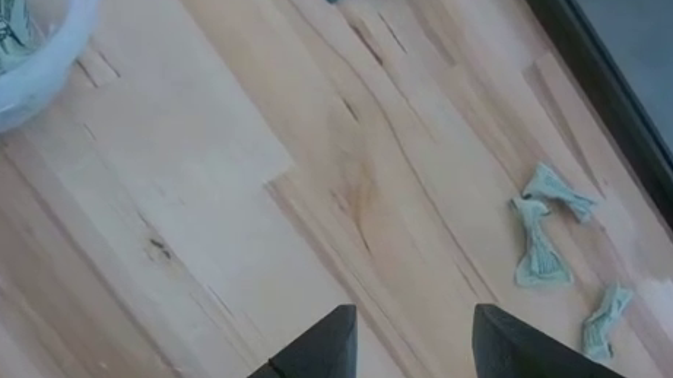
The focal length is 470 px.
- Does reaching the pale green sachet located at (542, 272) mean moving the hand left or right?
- Right.
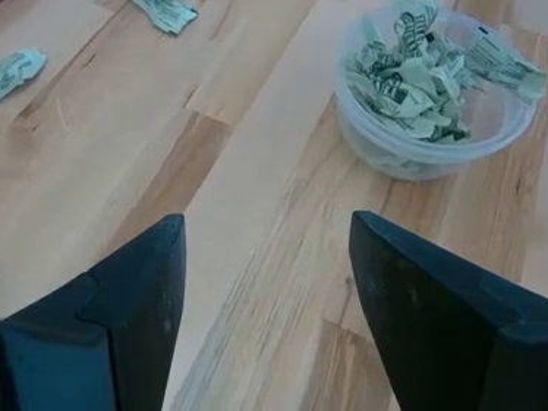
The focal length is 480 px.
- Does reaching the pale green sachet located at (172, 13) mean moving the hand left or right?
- Left.
